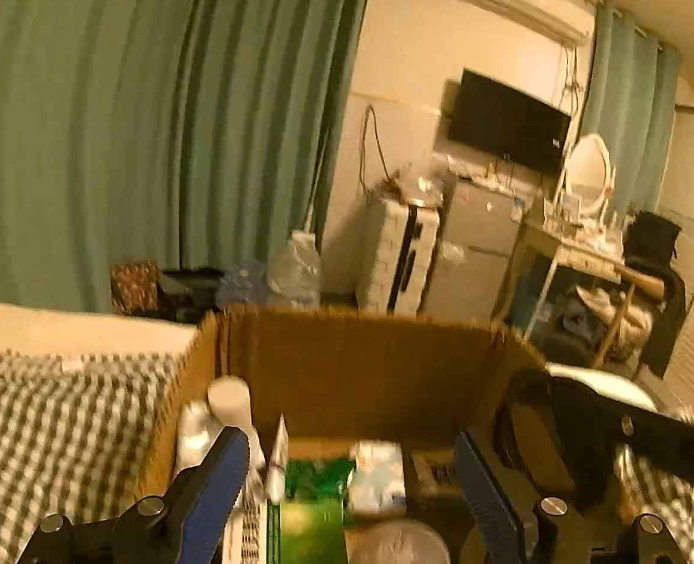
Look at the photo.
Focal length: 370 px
Operator: Say the depth of the spot at 319,225. (in centimetres)
Robot: 203.1 cm.
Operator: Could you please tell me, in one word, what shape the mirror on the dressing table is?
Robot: Oval
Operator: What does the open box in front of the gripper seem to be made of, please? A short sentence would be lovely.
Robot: It seems to be made of brown cardboard.
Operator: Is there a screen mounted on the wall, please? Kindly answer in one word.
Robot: Yes
Operator: The spot located at 294,563 or the cardboard box located at 365,360: which one is farther away from the camera?
Robot: The cardboard box.
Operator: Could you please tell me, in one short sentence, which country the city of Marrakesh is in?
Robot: Marrakesh is in Morocco.
Operator: How far does the camera sit from the white bottle located at 229,402? (in centimetres)
Robot: 24.7 cm.
